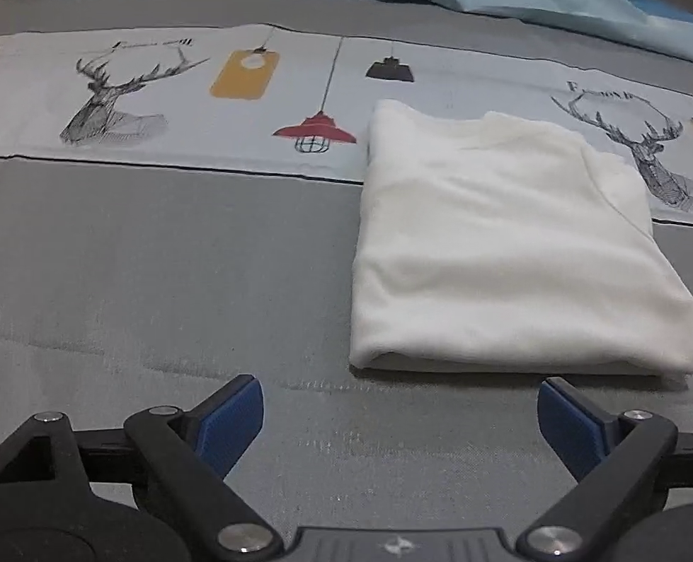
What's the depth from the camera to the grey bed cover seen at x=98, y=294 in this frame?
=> ~35.3 cm
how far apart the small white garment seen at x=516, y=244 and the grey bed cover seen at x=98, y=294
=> ~29.8 cm
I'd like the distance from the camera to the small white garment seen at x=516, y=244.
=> ~33.8 cm
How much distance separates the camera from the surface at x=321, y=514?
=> ~26.2 cm
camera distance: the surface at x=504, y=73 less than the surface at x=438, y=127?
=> no
